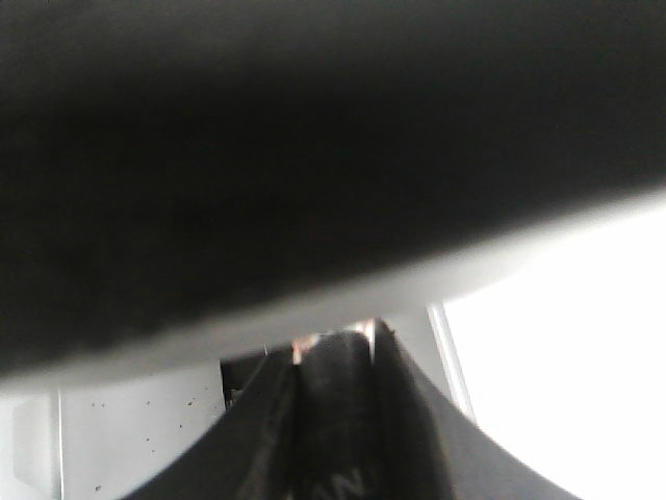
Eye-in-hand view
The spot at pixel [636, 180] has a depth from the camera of 161 millimetres.
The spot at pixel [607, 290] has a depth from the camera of 304 millimetres.
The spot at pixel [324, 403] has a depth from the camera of 91 millimetres.
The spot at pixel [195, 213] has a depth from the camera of 141 millimetres.
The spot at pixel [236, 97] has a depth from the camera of 145 millimetres.
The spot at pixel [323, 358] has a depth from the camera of 101 millimetres.
